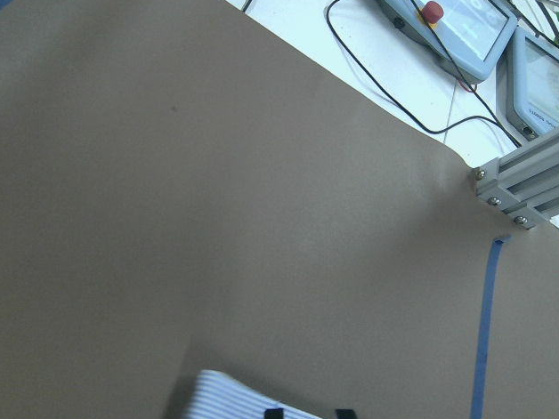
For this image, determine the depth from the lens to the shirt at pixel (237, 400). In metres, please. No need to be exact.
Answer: About 0.22 m.
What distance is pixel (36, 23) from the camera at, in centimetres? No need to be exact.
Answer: About 25 cm.
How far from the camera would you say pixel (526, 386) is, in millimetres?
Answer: About 307 mm.
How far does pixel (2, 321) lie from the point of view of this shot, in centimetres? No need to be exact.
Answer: About 19 cm.
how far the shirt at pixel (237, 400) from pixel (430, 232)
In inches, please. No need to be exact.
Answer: About 8 in.
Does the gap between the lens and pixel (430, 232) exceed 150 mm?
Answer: Yes.
